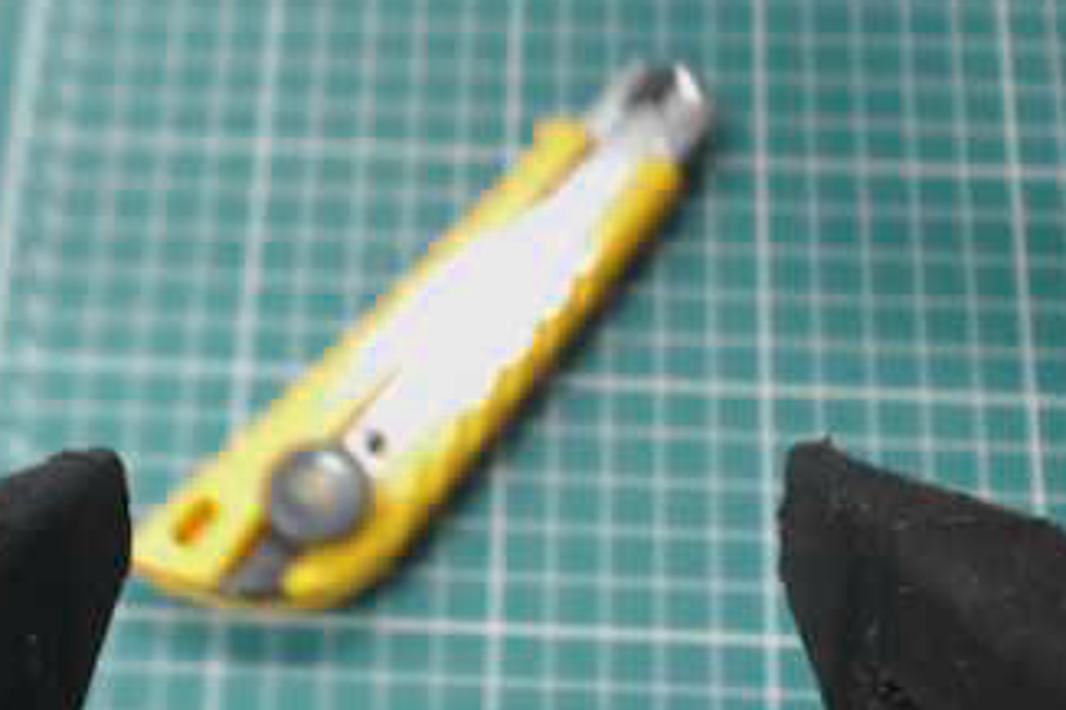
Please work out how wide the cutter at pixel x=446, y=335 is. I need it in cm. 3.2 cm
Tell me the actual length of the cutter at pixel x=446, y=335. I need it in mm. I make the cutter at pixel x=446, y=335 about 134 mm.
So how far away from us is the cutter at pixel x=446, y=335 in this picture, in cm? Roughly 38.1 cm.
